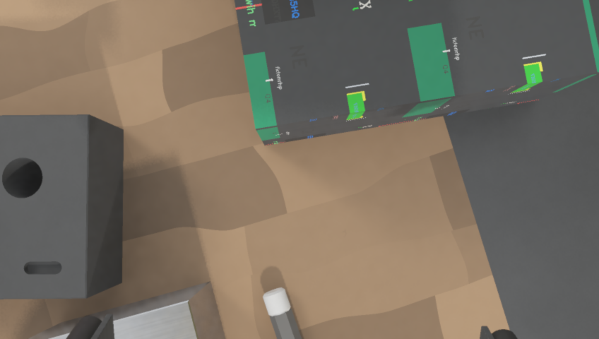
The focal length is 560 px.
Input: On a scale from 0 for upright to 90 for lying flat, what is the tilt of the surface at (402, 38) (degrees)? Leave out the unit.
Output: 90
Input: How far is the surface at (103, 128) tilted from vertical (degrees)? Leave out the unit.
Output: 0
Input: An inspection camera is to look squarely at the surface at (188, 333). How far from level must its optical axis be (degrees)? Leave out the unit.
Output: 90
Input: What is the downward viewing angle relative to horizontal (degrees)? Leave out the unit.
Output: 86
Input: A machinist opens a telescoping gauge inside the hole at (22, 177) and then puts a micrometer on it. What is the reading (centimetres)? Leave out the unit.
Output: 1.6
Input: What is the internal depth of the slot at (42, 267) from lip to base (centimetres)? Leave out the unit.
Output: 0.3
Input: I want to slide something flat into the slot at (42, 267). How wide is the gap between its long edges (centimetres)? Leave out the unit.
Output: 0.5
